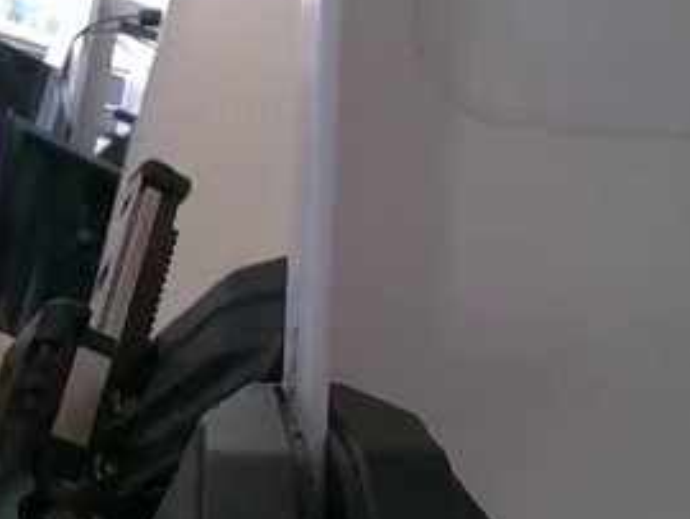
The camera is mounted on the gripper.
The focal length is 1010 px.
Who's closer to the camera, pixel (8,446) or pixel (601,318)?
pixel (601,318)
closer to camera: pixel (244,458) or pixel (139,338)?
pixel (244,458)
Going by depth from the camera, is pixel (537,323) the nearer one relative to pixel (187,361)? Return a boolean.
true
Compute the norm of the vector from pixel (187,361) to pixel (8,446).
3.6 cm
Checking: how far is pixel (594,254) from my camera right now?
13.4 cm
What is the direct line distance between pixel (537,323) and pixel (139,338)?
9.5 cm
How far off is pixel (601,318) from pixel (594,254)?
0.8 cm
